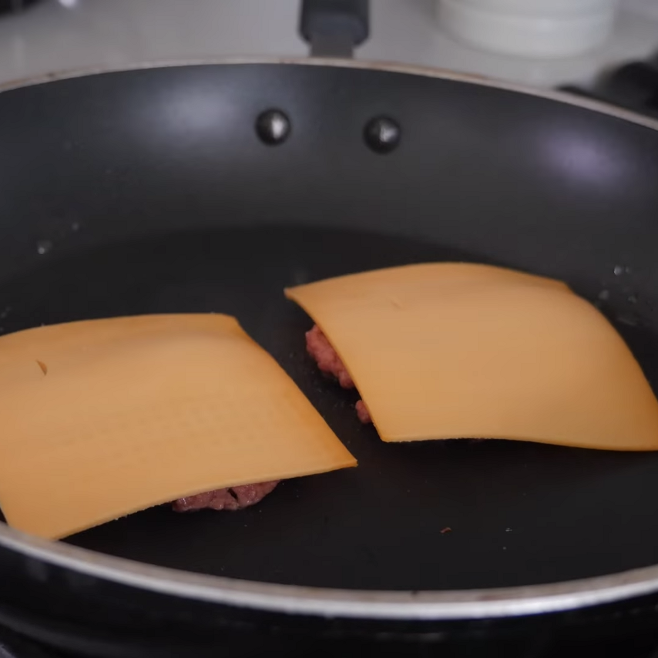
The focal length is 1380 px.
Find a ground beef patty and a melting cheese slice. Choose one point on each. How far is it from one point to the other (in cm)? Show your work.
Ground beef patty: at (226, 497), depth ≈ 34.0 cm
Melting cheese slice: at (130, 417), depth ≈ 34.8 cm
Difference across the image ≈ 3.1 cm
Depth difference = 34.8 − 34.0 = 0.8 cm
Straight-line distance = √(difference across the image² + depth difference²) = √(3.1² + 0.8²) = 3.2 cm
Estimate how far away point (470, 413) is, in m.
0.358
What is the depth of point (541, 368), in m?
0.374
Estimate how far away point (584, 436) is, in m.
0.360
